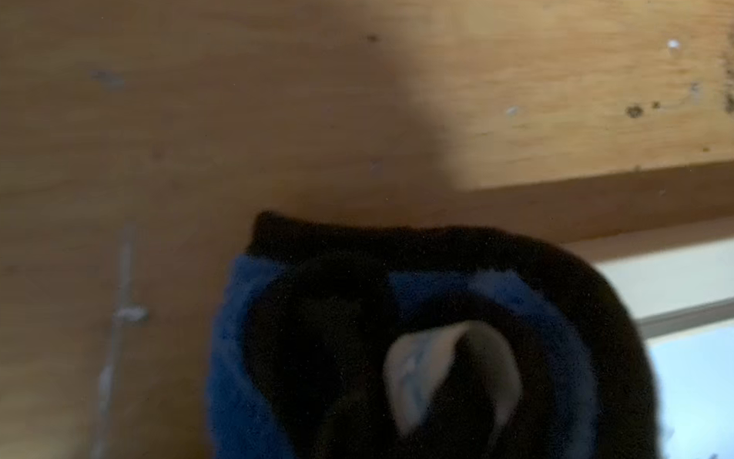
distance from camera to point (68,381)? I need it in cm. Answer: 12 cm.
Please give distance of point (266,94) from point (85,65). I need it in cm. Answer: 4 cm.
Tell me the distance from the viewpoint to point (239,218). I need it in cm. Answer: 12 cm.
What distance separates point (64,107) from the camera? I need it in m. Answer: 0.11 m.
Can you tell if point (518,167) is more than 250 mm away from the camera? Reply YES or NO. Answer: NO.
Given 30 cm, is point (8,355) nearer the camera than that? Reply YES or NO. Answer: YES.
